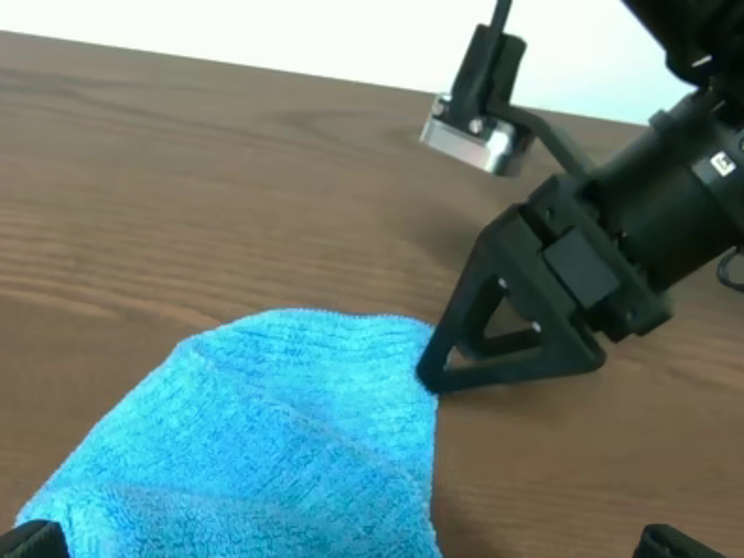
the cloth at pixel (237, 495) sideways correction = 38 millimeters to the left
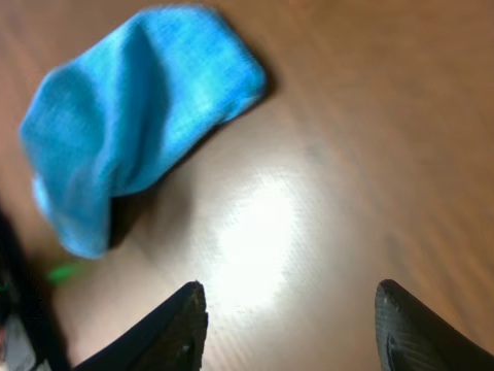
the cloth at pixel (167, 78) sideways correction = 102 millimeters to the left
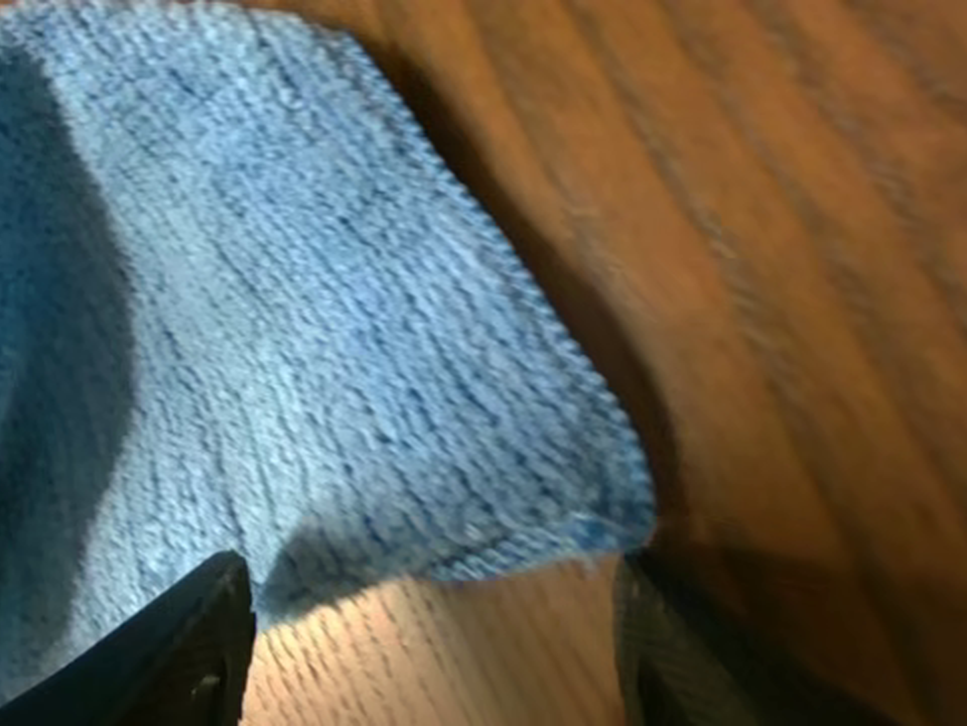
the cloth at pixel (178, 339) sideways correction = 50 millimeters to the left
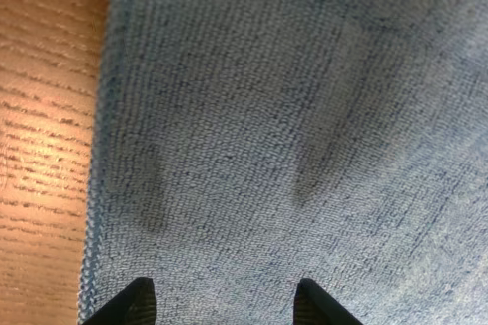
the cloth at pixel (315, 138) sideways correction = 32 millimeters to the right
